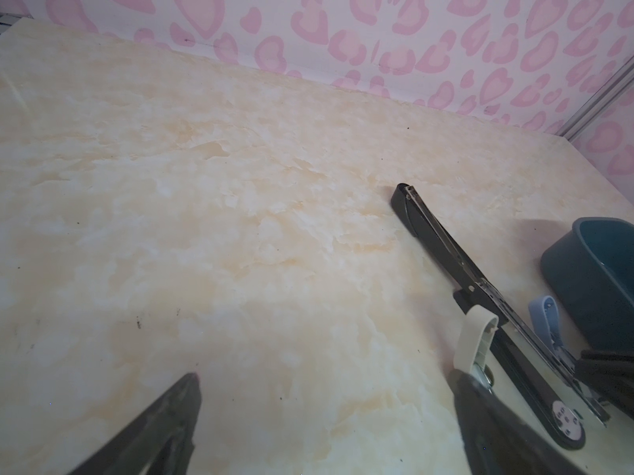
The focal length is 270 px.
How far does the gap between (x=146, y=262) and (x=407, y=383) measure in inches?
9.58

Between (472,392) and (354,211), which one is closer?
(472,392)

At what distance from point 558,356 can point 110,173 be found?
1.577 feet

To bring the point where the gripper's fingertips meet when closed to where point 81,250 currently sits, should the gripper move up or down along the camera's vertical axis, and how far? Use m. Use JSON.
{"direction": "up", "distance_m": 0.041}

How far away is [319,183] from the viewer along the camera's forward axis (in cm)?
34.1

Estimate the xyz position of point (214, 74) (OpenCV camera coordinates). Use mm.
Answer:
(-161, -242, 426)

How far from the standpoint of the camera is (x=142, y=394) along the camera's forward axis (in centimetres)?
18.1

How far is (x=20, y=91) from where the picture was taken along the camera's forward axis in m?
0.30

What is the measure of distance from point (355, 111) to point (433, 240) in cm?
27.9

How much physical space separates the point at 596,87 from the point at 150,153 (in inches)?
37.47

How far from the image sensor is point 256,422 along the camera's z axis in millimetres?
187

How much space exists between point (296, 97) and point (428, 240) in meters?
0.31

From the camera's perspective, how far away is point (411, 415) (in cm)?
21.4

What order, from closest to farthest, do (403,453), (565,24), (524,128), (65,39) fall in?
(403,453) < (65,39) < (565,24) < (524,128)

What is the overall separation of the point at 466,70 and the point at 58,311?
28.55 inches

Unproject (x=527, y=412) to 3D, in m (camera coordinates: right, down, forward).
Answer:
(0.193, 0.149, 0.237)

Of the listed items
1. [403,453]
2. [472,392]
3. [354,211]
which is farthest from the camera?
[354,211]

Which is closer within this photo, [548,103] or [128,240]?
[128,240]

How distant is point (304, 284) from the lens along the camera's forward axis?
25.6cm

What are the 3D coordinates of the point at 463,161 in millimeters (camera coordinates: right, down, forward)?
(264, -128, 469)

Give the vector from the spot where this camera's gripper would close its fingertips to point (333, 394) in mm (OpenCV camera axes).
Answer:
(11, 65, 114)

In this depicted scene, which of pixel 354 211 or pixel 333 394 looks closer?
pixel 333 394

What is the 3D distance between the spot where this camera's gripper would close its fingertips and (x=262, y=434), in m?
0.12

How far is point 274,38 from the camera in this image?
468 mm

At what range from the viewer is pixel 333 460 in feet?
0.61

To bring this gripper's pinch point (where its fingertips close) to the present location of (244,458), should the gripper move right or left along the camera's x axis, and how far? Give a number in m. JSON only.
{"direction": "left", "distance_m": 0.049}

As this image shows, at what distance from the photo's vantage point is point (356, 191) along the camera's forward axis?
1.152 feet
